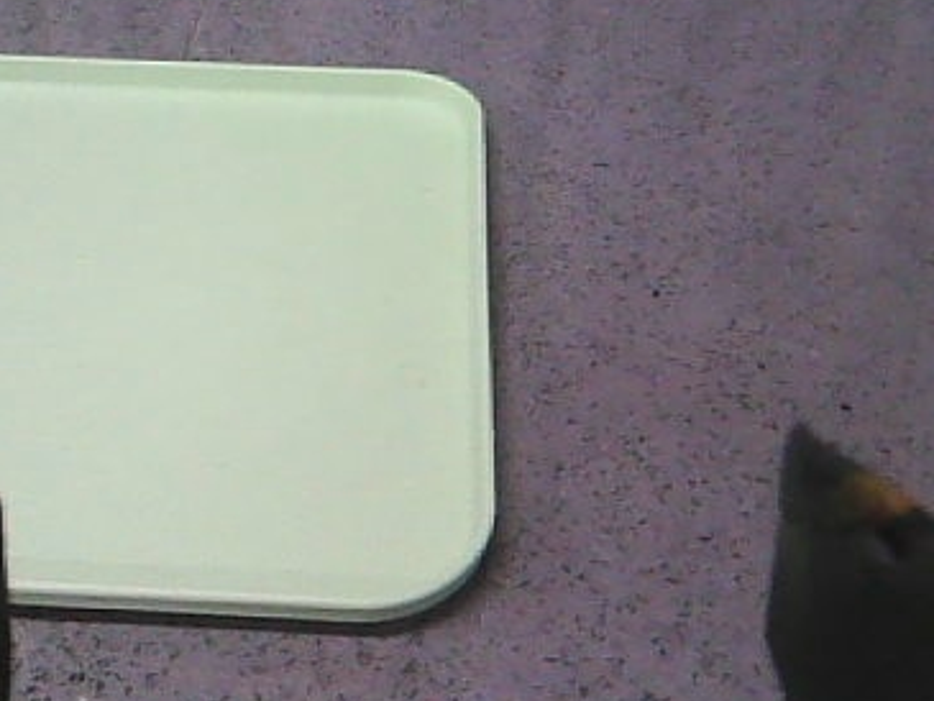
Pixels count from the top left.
<question>Determine if the end effector, advanced 20 cm along its pointing direction, would still be short of the light green tray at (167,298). Yes or no?</question>
<answer>Yes</answer>
<question>How much left-right adjustment before the fingers are lined up with the light green tray?</question>
<answer>Left 6.7 cm</answer>
